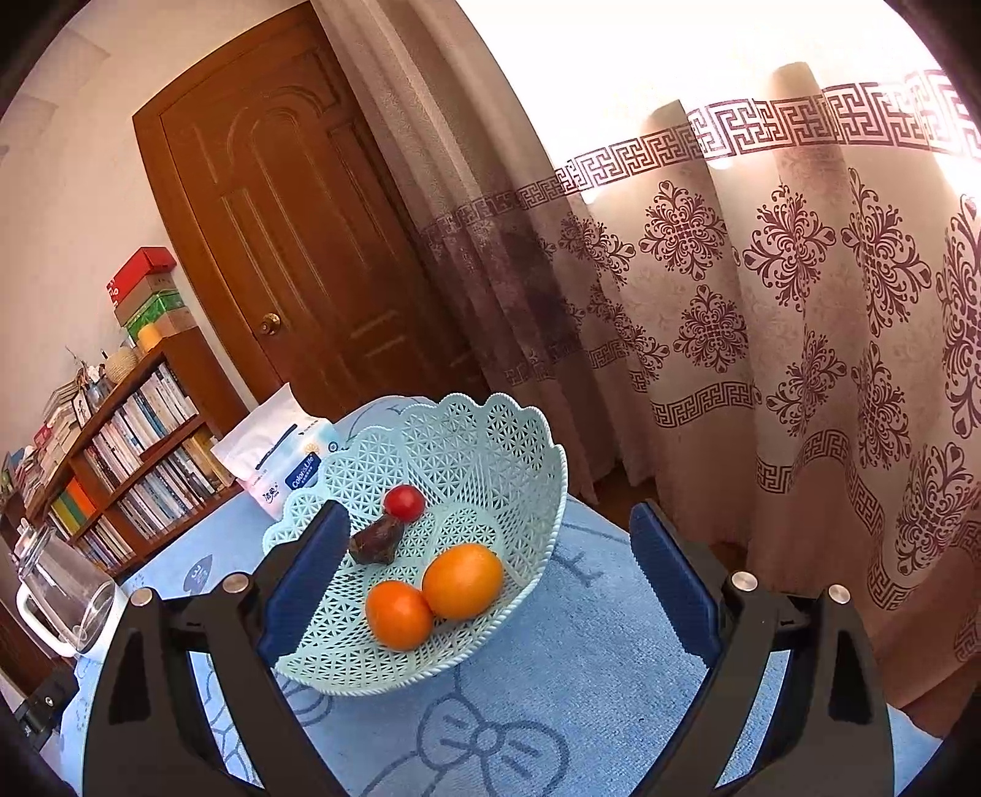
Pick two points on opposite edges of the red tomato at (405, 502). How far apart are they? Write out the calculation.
Real size ≈ 2.9 cm
Edge pixels: (387, 493), (423, 511)
Size in the image = √((423 - 387)² + (511 - 493)²) = 40 px
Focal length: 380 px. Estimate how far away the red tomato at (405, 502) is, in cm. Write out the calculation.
Depth = focal length × real size / size in the image = 380 × 2.9 / 40 = 27.6 cm
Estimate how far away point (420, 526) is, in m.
0.255
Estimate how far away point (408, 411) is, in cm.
28.8
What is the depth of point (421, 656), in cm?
15.6
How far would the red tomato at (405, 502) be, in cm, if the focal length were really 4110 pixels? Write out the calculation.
Depth = focal length × real size / size in the image = 4110 × 2.9 / 40 = 298.0 cm
